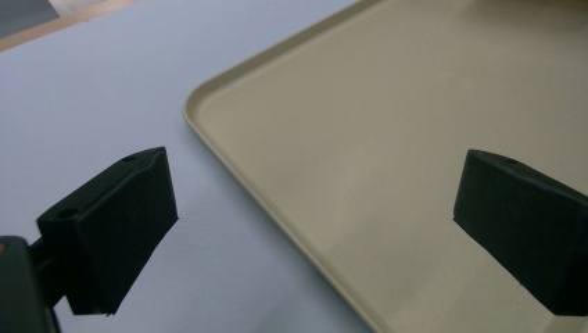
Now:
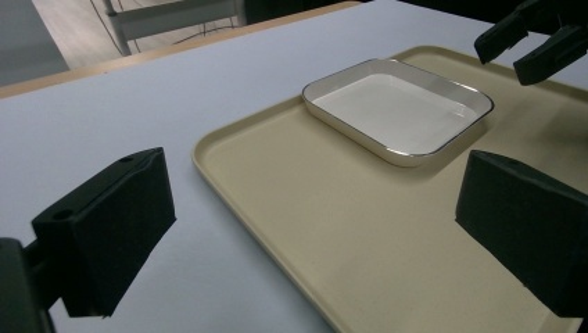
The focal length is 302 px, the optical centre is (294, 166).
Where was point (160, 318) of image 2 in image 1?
[162, 289]
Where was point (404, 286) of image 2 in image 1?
[419, 248]
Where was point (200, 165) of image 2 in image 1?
[193, 123]
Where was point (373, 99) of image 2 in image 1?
[386, 30]
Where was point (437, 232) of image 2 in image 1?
[458, 185]
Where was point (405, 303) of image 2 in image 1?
[420, 266]
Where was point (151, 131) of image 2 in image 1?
[140, 86]
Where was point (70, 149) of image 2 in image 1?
[56, 112]
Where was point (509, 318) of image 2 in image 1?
hidden
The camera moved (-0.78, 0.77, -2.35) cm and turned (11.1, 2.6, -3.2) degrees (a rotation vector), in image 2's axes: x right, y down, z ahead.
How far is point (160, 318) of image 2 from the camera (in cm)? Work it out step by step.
In image 1: (162, 289)
Lens distortion: small
Corrected for the turn = (162, 289) rotated by (-11.1, -2.6, 3.2) degrees = (121, 359)
Shift in y = 359 - 318 = 41 px
Pixels from centre = 359 - 166 = 193 px
Depth = (focal length · move down - pixels from centre · move ahead) / shift = (302 · 0.77 - 193 · (-2.35)) / 41 = (232.54 - (-453.55)) / 41 = 686.09 / 41 = 16.7 cm
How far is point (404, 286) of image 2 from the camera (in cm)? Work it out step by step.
In image 1: (419, 248)
Lens distortion: small
Corrected for the turn = (419, 248) rotated by (-11.1, -2.6, 3.2) degrees = (405, 320)
Shift in y = 320 - 286 = 34 px
Pixels from centre = 320 - 166 = 154 px
Depth = (focal length · move down - pixels from centre · move ahead) / shift = (302 · 0.77 - 154 · (-2.35)) / 34 = (232.54 - (-361.9)) / 34 = 594.44 / 34 = 17.5 cm
